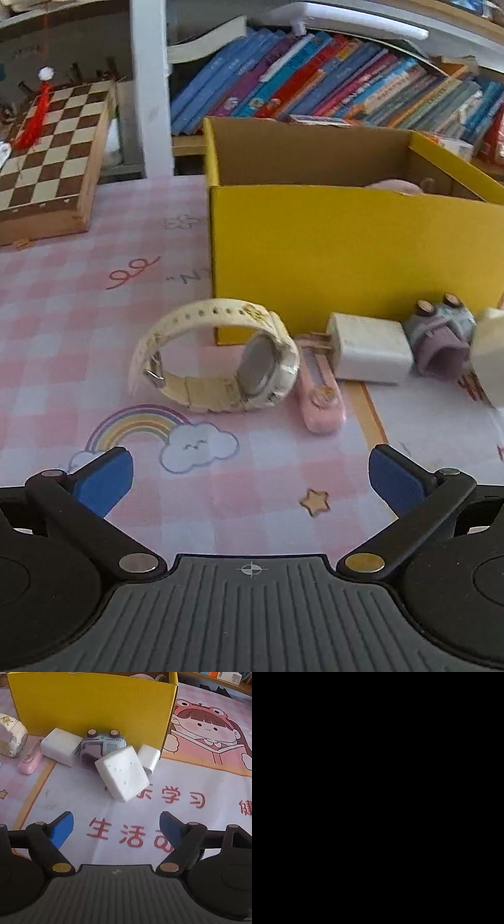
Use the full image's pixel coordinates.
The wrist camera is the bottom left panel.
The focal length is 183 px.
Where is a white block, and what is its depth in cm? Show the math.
Position in the image: (123, 773)
Edge pixels: (111, 752), (135, 795)
Size in pixels = sqrt((135 - 111)**2 + (795 - 752)**2) = 49 px
Real size ~ 5.4 cm
Depth = focal length * real size / size in pixels = 183 * 5.4 / 49 = 20.2 cm
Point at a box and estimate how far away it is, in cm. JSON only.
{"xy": [94, 706], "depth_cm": 22.0}
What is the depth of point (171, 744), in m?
0.290
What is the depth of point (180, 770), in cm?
25.3
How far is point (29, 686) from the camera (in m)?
0.217
